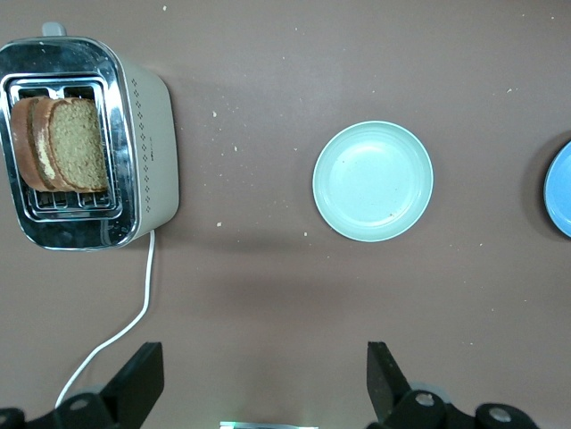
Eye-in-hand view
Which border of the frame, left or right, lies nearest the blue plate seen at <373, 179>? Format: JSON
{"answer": "right"}
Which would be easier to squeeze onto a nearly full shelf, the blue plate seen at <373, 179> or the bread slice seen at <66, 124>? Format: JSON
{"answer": "the bread slice"}
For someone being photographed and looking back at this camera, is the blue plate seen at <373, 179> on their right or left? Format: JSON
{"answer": "left"}
